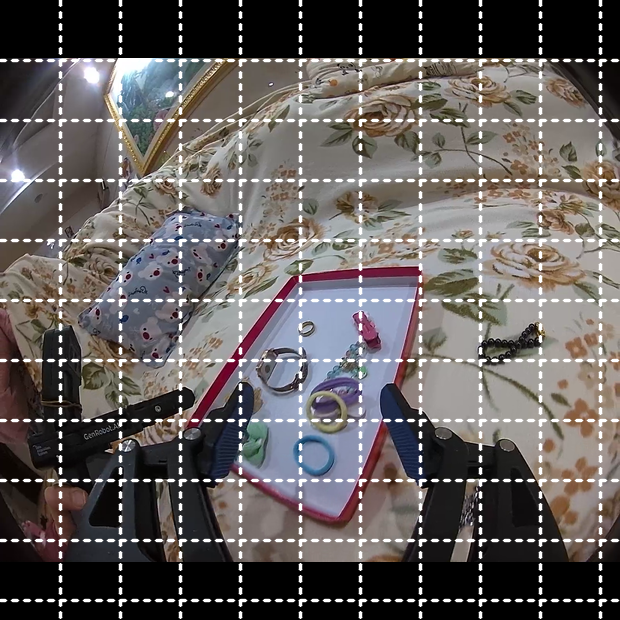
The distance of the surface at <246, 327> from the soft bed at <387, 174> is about four hundred forty-four millimetres.
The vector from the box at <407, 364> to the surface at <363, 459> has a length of one hundred one millimetres.
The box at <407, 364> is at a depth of two hundred twenty millimetres.
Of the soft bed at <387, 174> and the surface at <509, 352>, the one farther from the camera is the soft bed at <387, 174>.
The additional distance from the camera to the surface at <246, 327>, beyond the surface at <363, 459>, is two hundred fifty-eight millimetres.
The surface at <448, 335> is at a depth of two hundred twenty-two millimetres.
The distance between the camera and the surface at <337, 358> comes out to two hundred sixty-three millimetres.
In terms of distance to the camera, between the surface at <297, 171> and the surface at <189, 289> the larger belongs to the surface at <189, 289>.
